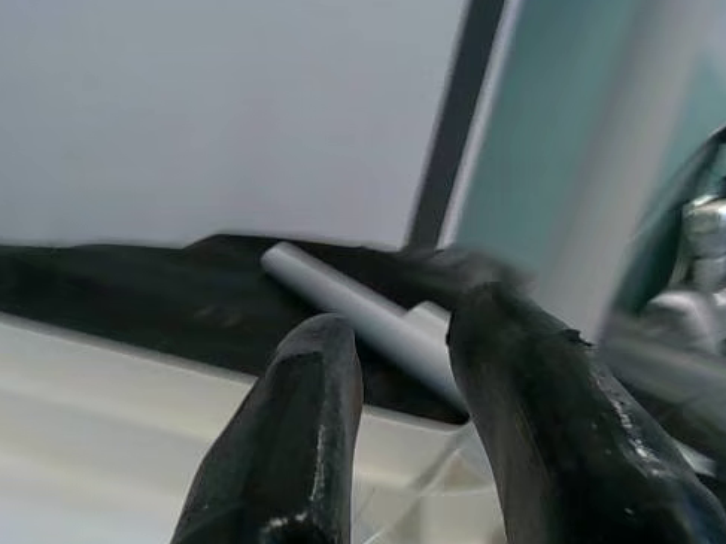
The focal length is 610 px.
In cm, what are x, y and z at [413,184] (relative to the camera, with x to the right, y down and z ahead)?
(7.0, -12.1, 84.1)

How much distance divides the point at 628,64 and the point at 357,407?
0.676 ft

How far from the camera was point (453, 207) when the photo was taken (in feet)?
2.78

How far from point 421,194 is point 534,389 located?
778 mm

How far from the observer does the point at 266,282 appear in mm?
477

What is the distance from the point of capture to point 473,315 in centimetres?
8.9

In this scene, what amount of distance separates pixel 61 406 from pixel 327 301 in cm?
19.6

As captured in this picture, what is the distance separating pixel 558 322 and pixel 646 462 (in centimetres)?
2.4

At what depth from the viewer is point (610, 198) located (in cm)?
24.6

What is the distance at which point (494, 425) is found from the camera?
0.08m

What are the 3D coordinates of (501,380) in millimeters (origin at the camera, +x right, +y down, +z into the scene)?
(18, 14, 78)

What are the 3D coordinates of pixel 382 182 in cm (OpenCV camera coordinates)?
(2.6, -12.0, 81.5)

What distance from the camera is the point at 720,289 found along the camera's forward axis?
1.07 m

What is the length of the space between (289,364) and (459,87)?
2.486 ft

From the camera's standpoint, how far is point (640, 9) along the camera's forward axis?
0.23m

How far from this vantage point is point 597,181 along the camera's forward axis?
24.7 cm

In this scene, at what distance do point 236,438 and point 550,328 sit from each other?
4.1cm

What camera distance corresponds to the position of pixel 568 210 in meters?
0.26
